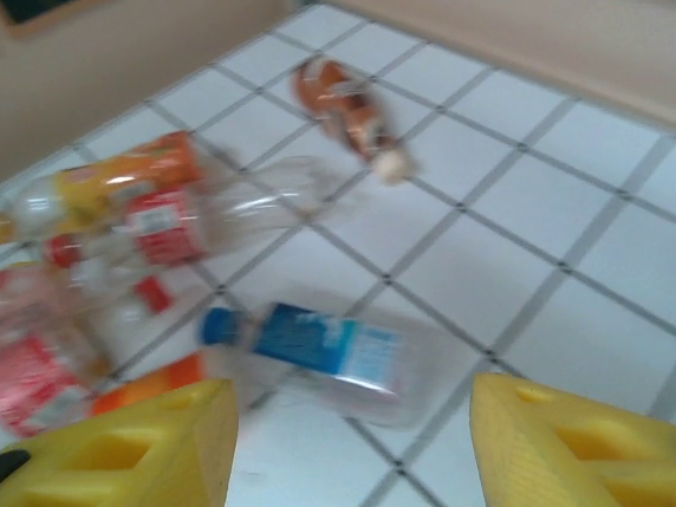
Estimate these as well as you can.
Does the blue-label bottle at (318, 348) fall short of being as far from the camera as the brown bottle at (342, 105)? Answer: Yes.
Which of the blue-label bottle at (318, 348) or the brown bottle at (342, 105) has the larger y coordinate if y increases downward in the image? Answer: The blue-label bottle.
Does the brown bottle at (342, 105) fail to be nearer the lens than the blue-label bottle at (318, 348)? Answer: Yes.
